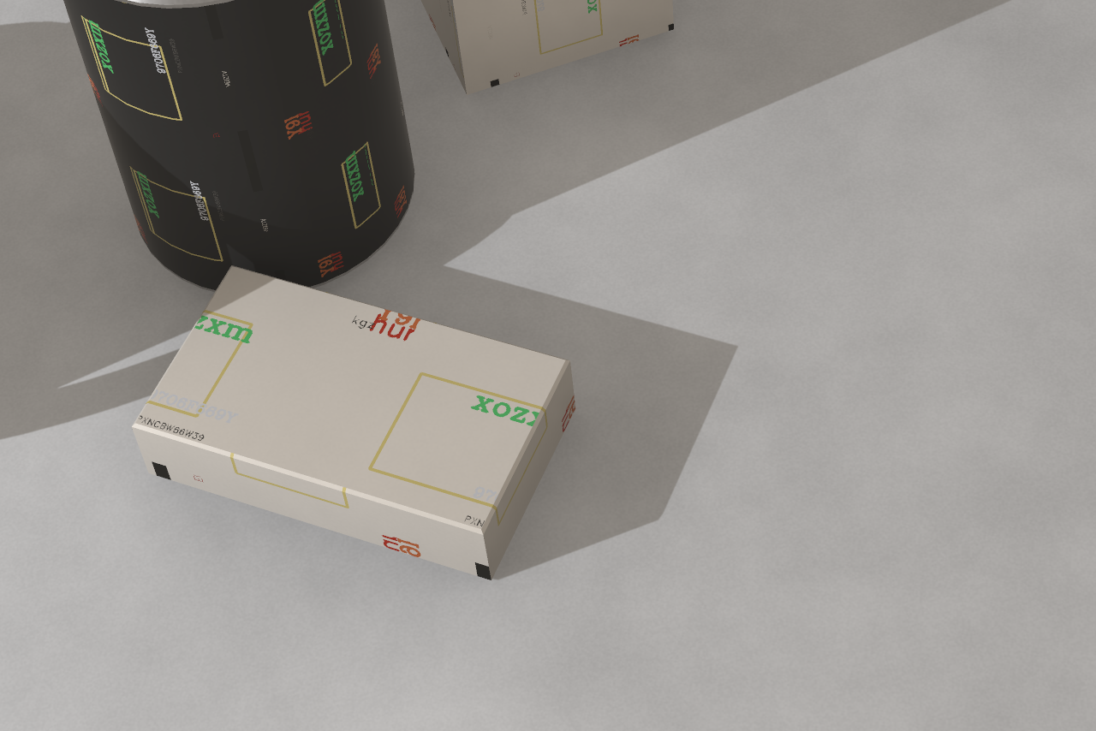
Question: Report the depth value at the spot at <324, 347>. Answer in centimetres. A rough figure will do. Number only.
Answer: 56

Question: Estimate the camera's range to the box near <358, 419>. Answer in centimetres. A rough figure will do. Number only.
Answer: 55

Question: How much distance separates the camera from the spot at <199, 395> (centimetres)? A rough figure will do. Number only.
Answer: 56

